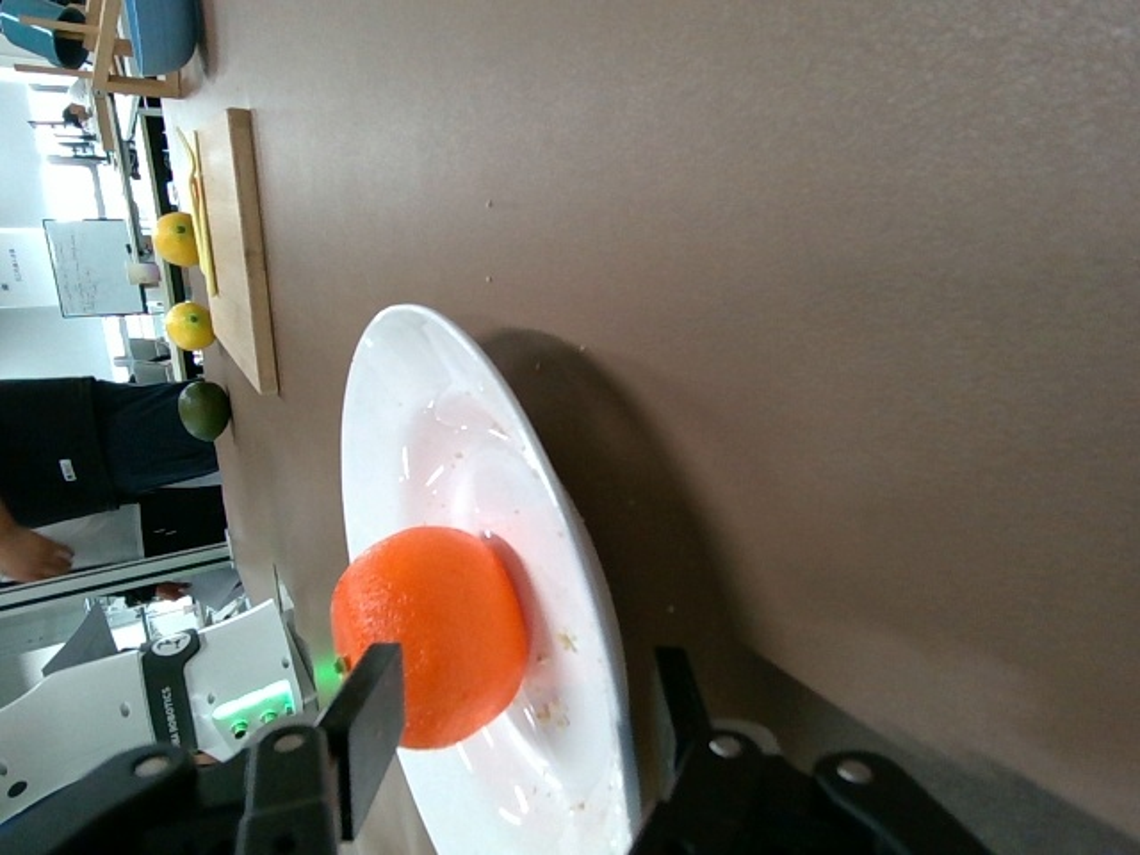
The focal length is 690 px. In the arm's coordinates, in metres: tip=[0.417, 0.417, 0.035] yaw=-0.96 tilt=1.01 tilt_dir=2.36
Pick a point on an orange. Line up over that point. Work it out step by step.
Orange: at (430, 588)
Where the gripper would land: (655, 632)
Error right in the image ≈ -0.067 m
Error up in the image ≈ -0.005 m, ignoring height (the point only appears above the landing spot because of the viewpoint)
Image right, in the arm's axes = (cos(yaw), sin(yaw)) = (cos(-0.96), sin(-0.96)) = (0.574, -0.819)
Image up, in the arm's axes = (-sin(yaw), cos(yaw)) = (0.819, 0.574)
Move = error right × image right + error up × image up = -0.067 × (0.574, -0.819) + (-0.005) × (0.819, 0.574) = (-0.043, 0.052) m
Target = tip + move = (0.417, 0.417) + (-0.043, 0.052) = (0.374, 0.469) m
Distance to move = √((-0.043)² + 0.052²) = 0.067 m
Lined up before moving (within 0.02 m)? 0.067 ≥ 0.02, so no
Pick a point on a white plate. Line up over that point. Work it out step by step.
White plate: at (440, 449)
Where the gripper would land: (655, 632)
Error right in the image ≈ -0.115 m
Error up in the image ≈ 0.024 m
Image right, in the arm's axes = (cos(yaw), sin(yaw)) = (cos(-0.96), sin(-0.96)) = (0.574, -0.819)
Image up, in the arm's axes = (-sin(yaw), cos(yaw)) = (0.819, 0.574)
Move = error right × image right + error up × image up = -0.115 × (0.574, -0.819) + 0.024 × (0.819, 0.574) = (-0.046, 0.108) m
Target = tip + move = (0.417, 0.417) + (-0.046, 0.108) = (0.371, 0.525) m
Distance to move = √((-0.046)² + 0.108²) = 0.117 m
Lined up before moving (within 0.02 m)? 0.117 ≥ 0.02, so no
